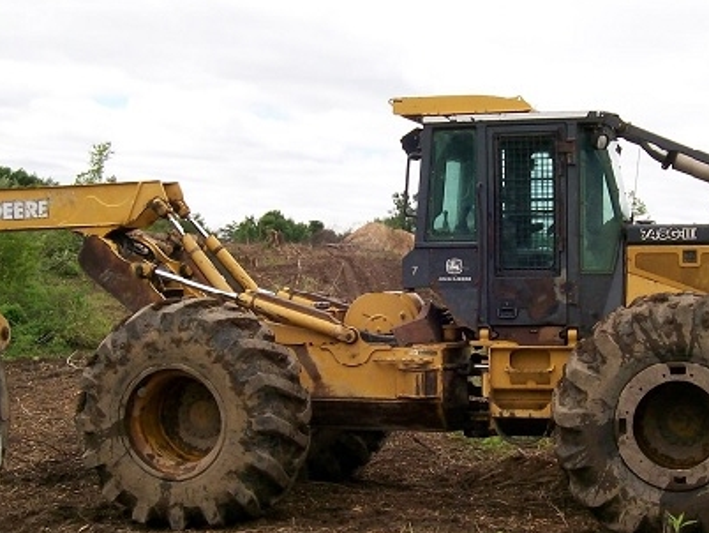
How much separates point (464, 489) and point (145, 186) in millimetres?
3041

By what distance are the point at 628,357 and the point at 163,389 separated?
2.94 metres

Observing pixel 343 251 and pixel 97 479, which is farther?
pixel 343 251

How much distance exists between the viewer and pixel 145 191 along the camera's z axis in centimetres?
866

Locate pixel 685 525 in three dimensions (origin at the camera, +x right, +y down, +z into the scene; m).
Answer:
(1.77, 1.38, 6.80)

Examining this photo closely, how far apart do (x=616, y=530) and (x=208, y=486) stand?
2418mm

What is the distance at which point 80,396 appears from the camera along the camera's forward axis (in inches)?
323

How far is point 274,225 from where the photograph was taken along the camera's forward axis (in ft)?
129

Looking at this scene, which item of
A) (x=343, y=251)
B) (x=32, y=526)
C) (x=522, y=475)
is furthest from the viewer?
(x=343, y=251)

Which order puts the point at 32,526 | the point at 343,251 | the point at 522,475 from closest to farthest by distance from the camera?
the point at 32,526 → the point at 522,475 → the point at 343,251

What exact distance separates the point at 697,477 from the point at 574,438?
703mm

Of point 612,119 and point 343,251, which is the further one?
point 343,251

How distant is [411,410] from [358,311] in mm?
781

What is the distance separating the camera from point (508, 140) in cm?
822

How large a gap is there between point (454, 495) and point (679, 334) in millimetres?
2471

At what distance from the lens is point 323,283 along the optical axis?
27.7 m

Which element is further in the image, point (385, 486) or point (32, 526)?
point (385, 486)

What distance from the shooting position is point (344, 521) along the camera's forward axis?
785 centimetres

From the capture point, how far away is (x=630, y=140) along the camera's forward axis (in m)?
8.25

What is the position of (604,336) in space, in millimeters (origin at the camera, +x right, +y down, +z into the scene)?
(1401, 390, 7207)

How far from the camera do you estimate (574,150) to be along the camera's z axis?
26.5 ft

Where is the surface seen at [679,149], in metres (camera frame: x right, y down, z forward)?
(2.06, -0.74, 8.14)

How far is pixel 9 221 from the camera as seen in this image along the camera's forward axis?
8.75 m
